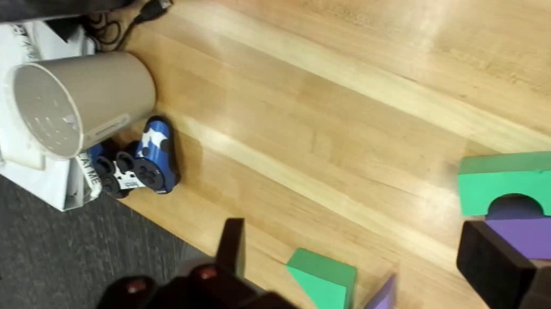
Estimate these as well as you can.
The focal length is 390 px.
### whats closer to the camera the game controller or the purple block near [548, 237]
The purple block.

### Measure how far the green triangle near [327, 293] and the game controller near [139, 167] are from each other. (Unit: mm)
Around 264 millimetres.

### how long is the beige cup actually, not in the image
(Unit: mm)
Around 137 millimetres.

